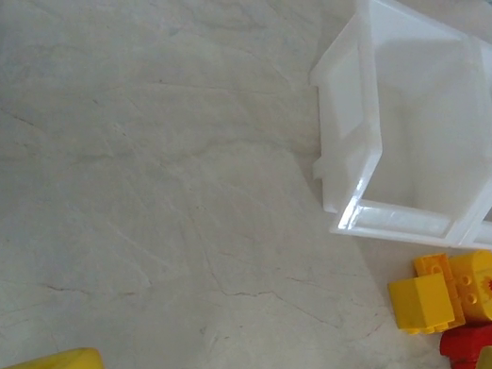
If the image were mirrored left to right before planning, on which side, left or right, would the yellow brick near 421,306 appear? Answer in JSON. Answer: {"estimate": "left"}
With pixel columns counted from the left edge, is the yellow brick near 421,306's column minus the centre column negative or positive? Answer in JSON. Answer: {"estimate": "positive"}
